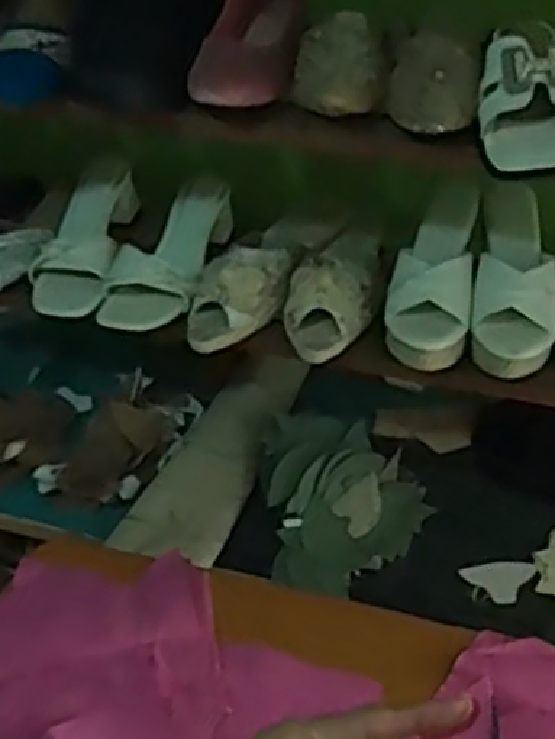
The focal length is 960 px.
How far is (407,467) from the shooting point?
1184mm

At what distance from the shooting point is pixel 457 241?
1.04m

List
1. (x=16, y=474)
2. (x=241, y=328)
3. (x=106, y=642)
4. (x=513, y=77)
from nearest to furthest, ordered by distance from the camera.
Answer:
(x=513, y=77)
(x=106, y=642)
(x=241, y=328)
(x=16, y=474)

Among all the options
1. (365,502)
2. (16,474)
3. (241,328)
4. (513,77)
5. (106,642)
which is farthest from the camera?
(16,474)

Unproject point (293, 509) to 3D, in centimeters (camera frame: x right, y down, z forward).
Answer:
(1.9, 16.5, 112.2)

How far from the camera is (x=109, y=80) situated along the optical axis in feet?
2.94

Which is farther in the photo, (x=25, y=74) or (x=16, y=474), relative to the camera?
(x=16, y=474)

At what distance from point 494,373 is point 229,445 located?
0.38 meters

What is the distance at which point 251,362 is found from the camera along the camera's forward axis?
1.30 metres

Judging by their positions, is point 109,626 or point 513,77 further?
point 109,626

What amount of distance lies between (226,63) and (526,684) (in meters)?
0.60

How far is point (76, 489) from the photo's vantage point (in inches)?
47.89

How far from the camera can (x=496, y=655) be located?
0.89 m

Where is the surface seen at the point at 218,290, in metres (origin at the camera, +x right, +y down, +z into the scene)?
(-0.060, -0.076, 1.024)

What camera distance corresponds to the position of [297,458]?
1142mm

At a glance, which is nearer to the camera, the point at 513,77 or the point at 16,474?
the point at 513,77

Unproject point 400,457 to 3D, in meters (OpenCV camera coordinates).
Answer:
(0.152, 0.110, 1.186)

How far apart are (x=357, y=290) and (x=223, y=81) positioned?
0.846 ft

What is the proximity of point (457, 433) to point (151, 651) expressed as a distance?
52.1 centimetres

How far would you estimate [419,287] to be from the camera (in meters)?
0.97

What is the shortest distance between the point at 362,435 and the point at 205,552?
237 mm

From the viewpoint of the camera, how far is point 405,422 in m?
1.27

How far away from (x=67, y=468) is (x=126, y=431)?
90 mm
